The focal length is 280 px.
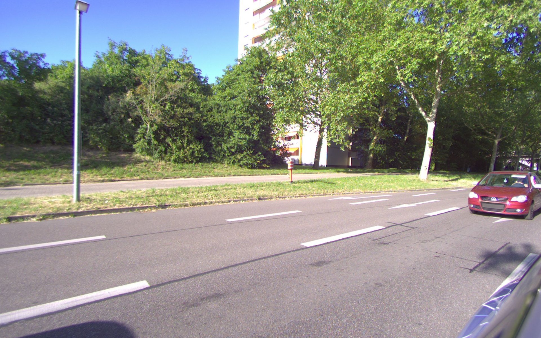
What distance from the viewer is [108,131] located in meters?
19.1

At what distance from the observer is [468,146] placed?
47.5 metres

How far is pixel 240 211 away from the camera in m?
9.11

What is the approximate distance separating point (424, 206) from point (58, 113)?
21.4 m

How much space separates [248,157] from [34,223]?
1581cm

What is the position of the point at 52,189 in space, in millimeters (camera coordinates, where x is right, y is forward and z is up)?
(-8878, 11598, -961)

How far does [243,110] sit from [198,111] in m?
3.76

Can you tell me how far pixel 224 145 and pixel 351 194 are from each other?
35.7 ft

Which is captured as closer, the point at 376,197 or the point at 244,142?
the point at 376,197

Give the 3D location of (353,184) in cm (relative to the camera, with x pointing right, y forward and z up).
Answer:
(524, 1687, -109)

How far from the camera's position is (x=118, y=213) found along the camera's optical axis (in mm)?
8467

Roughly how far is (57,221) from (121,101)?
14.9 m

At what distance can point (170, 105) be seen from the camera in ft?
69.4

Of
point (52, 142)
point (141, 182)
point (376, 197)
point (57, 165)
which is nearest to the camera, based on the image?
point (376, 197)

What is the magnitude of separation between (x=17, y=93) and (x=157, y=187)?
13.2 m

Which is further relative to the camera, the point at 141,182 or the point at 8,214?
the point at 141,182

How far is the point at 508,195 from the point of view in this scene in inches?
342

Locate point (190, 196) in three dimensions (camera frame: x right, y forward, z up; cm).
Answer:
(-299, 1090, -114)

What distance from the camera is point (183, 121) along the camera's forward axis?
21112mm

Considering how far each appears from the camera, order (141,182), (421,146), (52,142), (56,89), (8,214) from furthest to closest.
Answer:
(421,146) > (56,89) > (52,142) > (141,182) > (8,214)

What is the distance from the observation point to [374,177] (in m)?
20.4

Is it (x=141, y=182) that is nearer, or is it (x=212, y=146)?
(x=141, y=182)

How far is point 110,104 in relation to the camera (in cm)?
1977
